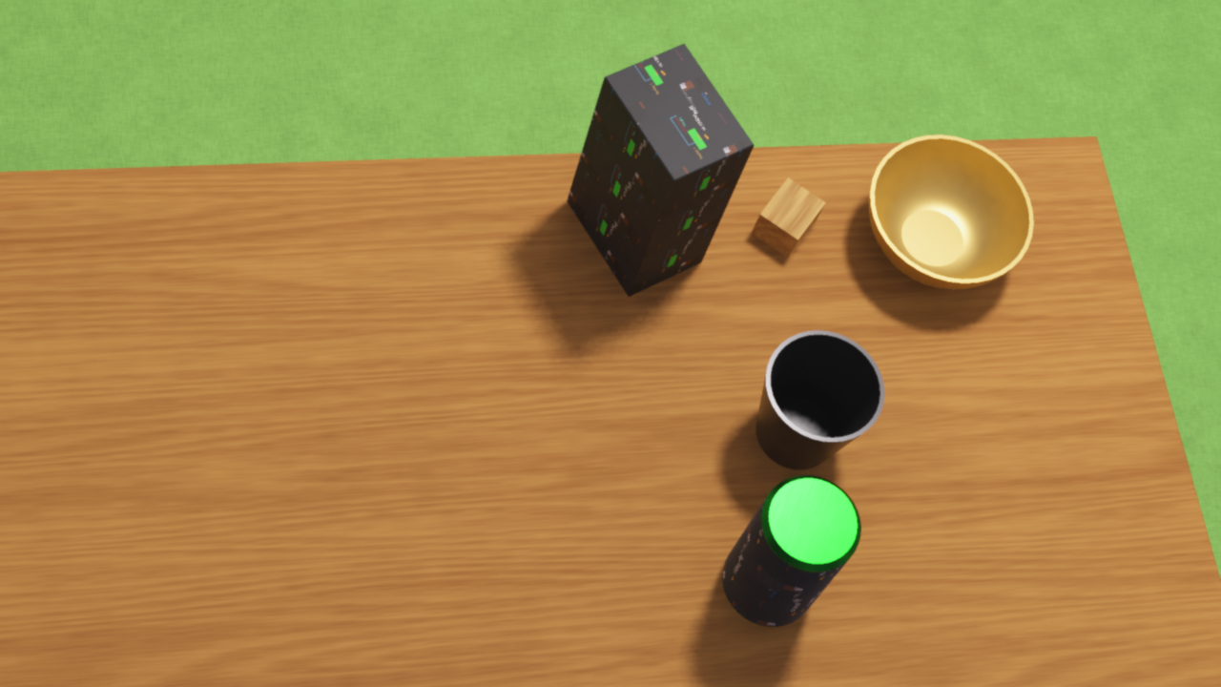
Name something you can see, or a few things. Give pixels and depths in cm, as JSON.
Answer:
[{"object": "cup", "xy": [817, 399], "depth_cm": 143.5}, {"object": "block", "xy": [788, 218], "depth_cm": 147.5}]

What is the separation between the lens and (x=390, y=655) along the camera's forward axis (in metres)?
1.308

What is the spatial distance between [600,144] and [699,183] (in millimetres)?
89

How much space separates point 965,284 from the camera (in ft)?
4.776

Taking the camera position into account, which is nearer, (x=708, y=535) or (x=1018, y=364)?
(x=708, y=535)

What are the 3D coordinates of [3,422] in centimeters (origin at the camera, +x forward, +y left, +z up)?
(133.2, 40.7, -5.3)

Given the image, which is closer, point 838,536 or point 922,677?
point 838,536

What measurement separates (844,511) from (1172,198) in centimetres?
143.2

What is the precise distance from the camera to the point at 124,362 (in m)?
1.366

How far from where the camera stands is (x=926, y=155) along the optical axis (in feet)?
4.972

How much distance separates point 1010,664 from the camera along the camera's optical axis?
138.1 centimetres

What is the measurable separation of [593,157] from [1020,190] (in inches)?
13.17

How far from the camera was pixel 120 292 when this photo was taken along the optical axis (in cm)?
138.8

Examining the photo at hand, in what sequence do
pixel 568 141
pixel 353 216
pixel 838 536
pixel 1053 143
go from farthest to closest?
pixel 568 141
pixel 1053 143
pixel 353 216
pixel 838 536

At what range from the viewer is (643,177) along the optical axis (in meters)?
1.346

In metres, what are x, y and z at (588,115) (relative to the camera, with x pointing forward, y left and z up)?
(2.456, 0.028, 0.281)

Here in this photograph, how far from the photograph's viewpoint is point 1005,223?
59.48 inches

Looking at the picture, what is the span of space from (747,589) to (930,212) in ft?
1.212
